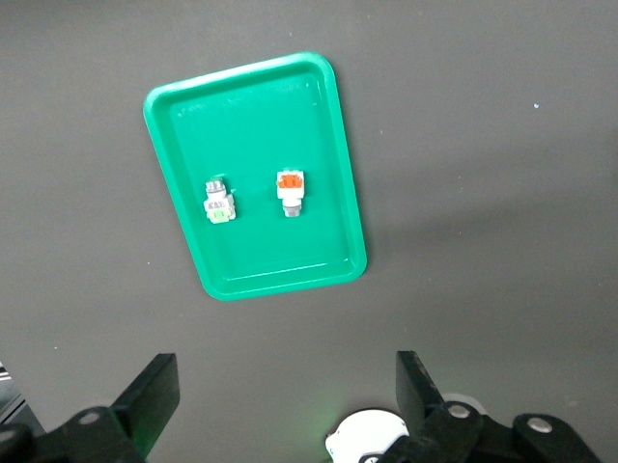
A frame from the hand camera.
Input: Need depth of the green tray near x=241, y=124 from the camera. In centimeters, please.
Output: 53.2 cm
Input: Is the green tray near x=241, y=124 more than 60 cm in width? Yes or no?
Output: no
